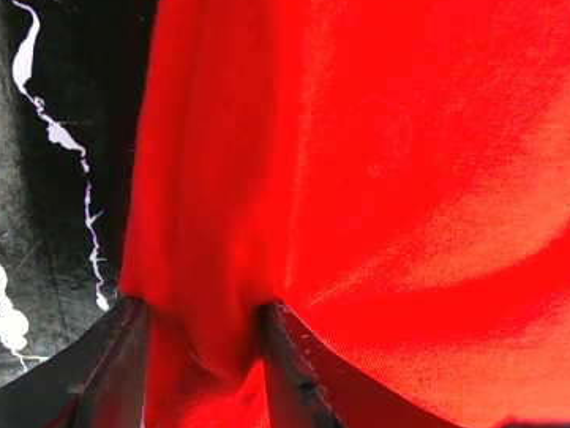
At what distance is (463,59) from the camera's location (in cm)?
13.4

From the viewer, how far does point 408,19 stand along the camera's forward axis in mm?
128

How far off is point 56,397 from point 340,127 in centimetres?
8.1

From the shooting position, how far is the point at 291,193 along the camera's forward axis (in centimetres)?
13.1

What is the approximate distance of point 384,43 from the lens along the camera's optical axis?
0.129 metres

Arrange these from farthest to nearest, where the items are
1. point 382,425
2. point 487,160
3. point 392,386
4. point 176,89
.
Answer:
point 392,386 > point 487,160 > point 176,89 > point 382,425

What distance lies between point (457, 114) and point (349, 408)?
79 millimetres

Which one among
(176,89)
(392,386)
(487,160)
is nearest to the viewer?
(176,89)

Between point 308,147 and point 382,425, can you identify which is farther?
point 308,147

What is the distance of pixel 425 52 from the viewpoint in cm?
13.2

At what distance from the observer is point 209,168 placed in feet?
0.399

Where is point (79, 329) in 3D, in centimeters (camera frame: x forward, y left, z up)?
(15.0, 5.2, -2.9)

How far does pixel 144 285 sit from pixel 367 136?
0.192 ft

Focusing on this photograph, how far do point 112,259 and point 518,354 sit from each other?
0.111 m

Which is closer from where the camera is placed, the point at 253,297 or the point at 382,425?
the point at 382,425

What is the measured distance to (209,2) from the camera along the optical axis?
0.113 metres

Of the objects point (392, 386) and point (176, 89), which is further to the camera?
point (392, 386)

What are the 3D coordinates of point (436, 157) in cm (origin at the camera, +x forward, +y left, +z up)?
(14.3, -3.3, 1.3)

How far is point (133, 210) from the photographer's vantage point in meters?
0.131

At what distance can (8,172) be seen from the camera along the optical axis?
0.125m

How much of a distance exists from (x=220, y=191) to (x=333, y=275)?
0.041 m

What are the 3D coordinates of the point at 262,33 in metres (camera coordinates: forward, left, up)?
(0.114, 0.004, 0.033)

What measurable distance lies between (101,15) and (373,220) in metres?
0.074
